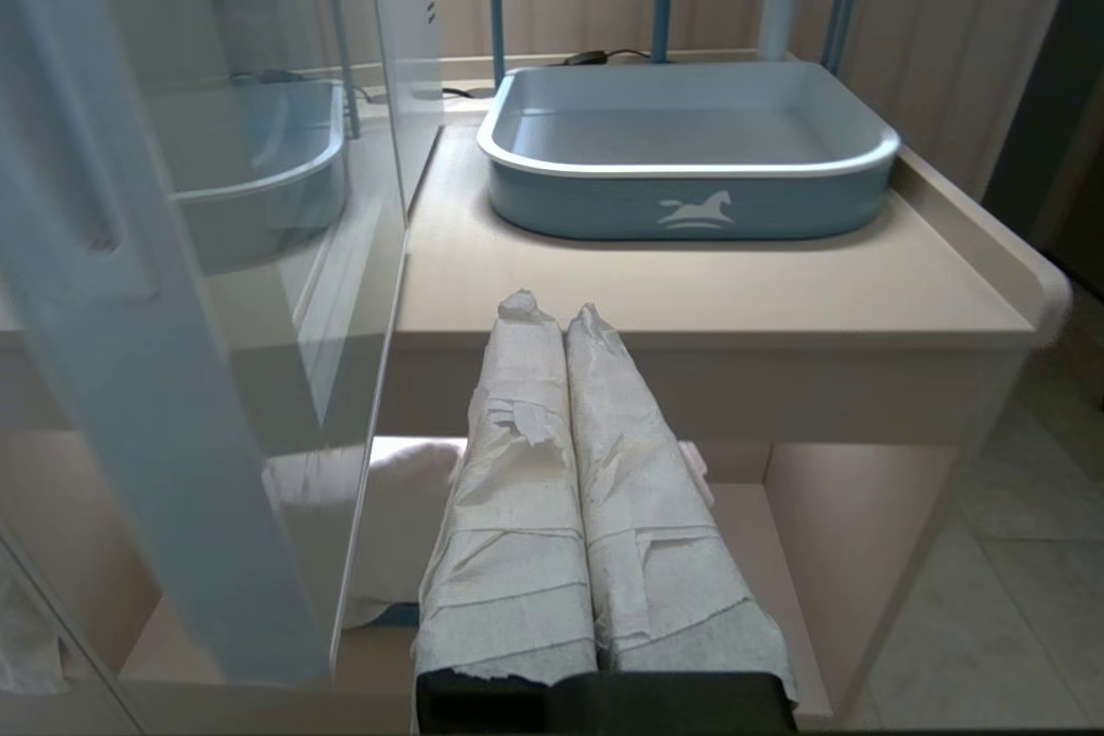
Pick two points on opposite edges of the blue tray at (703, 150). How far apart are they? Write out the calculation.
Real size ≈ 32.7 cm
Edge pixels: (484, 150), (897, 150)
Size in pixels = 897 - 484 = 413 px
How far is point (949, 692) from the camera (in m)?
1.218
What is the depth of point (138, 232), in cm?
14.3
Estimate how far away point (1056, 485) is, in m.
1.530
